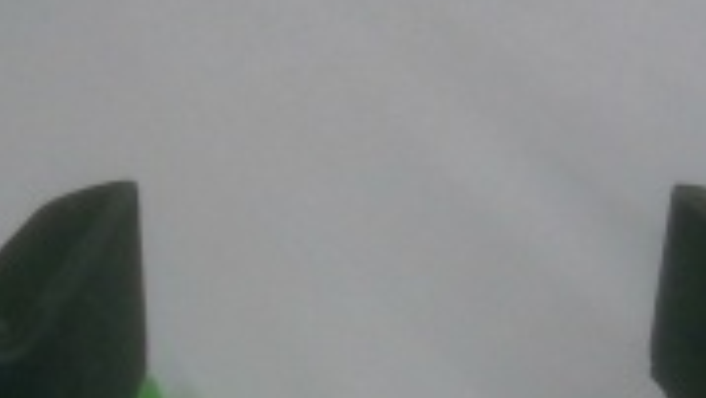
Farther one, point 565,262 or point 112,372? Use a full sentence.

Seen from the camera, of point 565,262 and point 112,372 the further one is point 565,262.

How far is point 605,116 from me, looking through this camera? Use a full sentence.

The distance between the camera and point 605,116 comes out to 26.1 cm.

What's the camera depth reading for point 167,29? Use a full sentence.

From the lens, point 167,29 is about 30.8 cm away.

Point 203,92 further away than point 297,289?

Yes

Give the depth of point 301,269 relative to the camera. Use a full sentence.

The z-distance from the camera to point 301,269 is 24.5 cm.

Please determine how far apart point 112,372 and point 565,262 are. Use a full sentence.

Measured in 3D, the distance from point 112,372 to point 565,262 is 17.2 cm.

